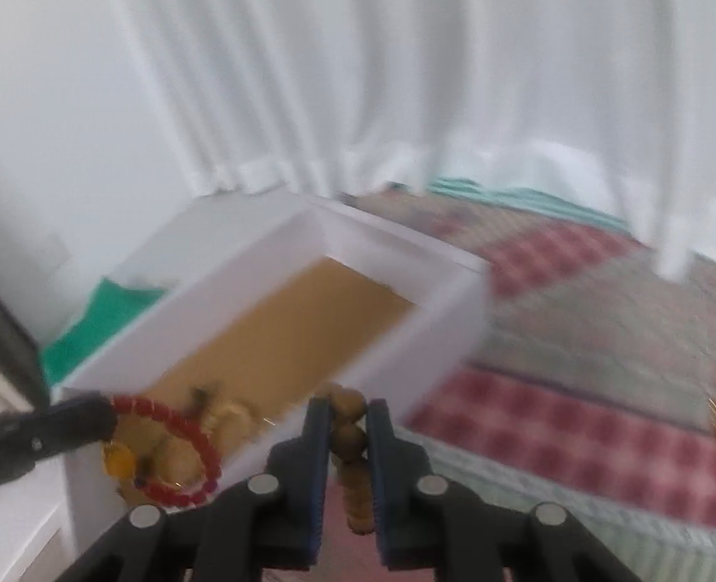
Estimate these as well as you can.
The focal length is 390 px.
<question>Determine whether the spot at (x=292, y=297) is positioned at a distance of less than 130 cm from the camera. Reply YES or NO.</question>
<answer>YES</answer>
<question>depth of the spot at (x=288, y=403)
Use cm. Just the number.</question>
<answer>40.5</answer>
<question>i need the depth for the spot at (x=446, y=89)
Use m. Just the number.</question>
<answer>0.518</answer>
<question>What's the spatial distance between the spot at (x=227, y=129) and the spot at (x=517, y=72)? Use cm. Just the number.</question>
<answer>65.3</answer>
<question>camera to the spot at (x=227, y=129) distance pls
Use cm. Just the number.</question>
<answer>81.9</answer>
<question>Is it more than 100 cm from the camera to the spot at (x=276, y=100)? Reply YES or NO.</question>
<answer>NO</answer>
